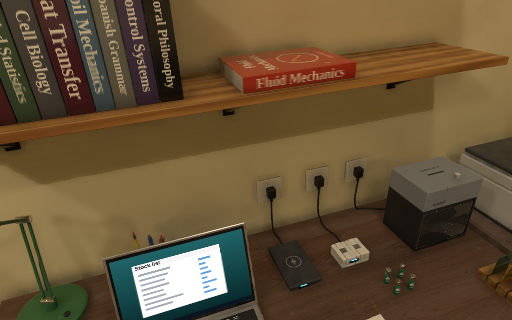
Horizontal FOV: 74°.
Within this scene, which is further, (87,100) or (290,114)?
(290,114)

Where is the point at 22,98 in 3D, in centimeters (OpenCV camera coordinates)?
(-39.5, -10.4, 58.0)

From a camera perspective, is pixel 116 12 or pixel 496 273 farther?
pixel 496 273

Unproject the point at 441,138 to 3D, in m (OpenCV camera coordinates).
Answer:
(0.684, -0.079, 1.264)

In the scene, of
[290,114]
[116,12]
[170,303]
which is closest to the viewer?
[116,12]

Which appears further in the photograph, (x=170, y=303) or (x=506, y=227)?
(x=506, y=227)

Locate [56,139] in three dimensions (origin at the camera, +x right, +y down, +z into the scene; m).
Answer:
(-0.478, -0.049, 0.821)

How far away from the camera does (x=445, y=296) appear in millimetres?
895

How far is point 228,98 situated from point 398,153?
0.797 metres

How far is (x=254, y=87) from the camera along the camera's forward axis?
0.688 m

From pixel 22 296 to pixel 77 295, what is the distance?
171mm

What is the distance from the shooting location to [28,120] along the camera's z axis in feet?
1.960

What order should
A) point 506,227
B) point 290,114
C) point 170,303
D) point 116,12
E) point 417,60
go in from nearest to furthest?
point 116,12, point 170,303, point 417,60, point 290,114, point 506,227

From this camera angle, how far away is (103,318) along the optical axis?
881 mm

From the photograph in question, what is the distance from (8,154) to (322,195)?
91.0 cm

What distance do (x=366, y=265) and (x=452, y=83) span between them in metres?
0.683

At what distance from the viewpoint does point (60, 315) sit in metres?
0.870

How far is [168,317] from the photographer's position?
2.669 ft

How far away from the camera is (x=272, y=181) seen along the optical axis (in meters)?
1.081

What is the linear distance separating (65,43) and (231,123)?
0.470m

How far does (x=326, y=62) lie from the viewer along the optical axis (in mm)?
745

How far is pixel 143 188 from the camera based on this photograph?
0.954m

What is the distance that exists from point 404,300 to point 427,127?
62.1cm
